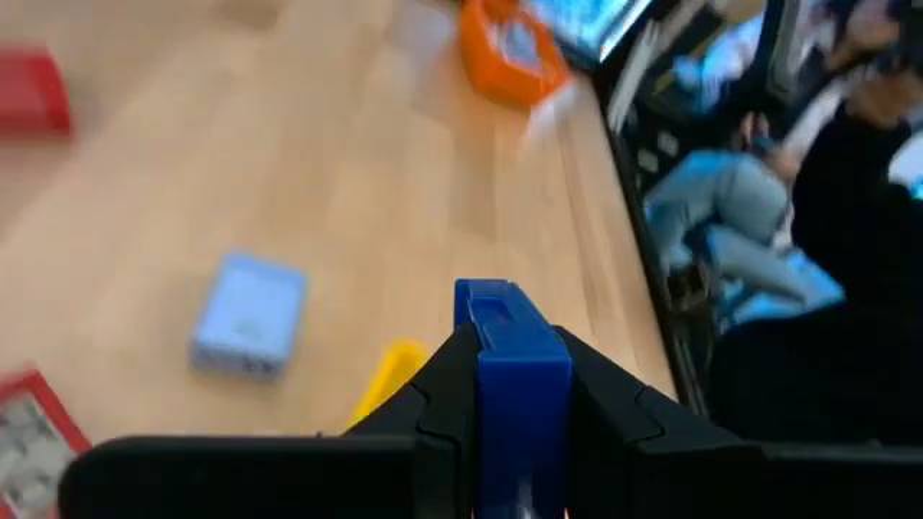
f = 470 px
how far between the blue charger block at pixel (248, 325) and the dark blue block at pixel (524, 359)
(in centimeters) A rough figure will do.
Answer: 20 cm
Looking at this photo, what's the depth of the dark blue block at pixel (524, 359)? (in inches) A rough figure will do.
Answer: 3 in
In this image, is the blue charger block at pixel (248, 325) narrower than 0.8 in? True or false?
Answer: False
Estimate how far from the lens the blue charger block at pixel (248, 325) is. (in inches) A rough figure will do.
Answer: 9 in
